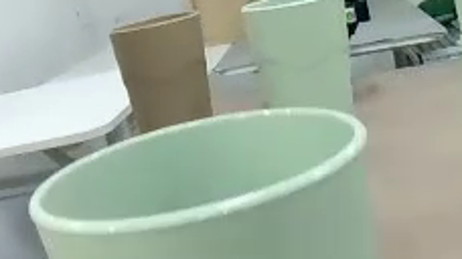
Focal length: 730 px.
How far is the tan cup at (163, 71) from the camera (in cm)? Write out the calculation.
Actual size: about 7.8 cm
Opposite edges: (125, 81), (206, 61)
Apparent size = sqrt((206 - 125)^2 + (81 - 61)^2) = 83 px
Distance = focal length * actual size / apparent size = 730 * 7.8 / 83 = 68.6 cm
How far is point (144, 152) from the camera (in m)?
0.22
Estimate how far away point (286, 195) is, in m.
0.15
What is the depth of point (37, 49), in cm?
273.5
